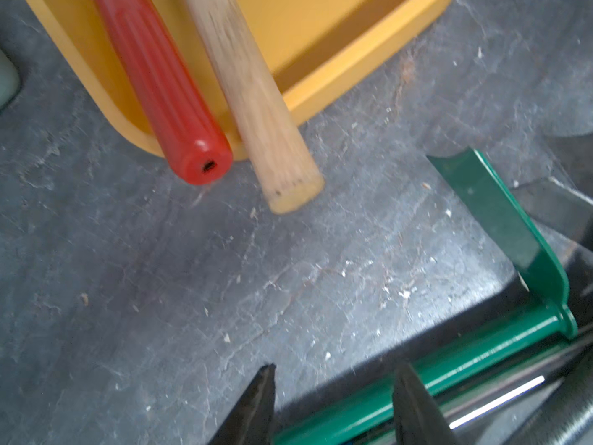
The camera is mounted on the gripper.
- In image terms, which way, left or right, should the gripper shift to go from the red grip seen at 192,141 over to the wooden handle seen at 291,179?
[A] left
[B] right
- [B] right
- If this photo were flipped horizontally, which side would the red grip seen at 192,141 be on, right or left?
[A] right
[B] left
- [A] right
